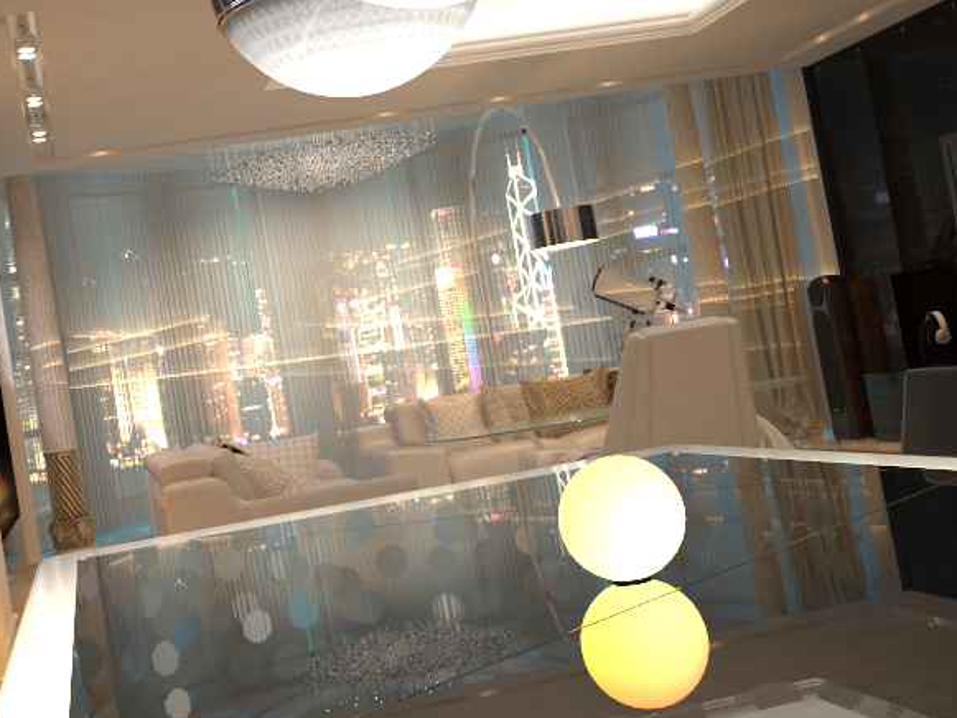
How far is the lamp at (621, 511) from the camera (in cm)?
147.6
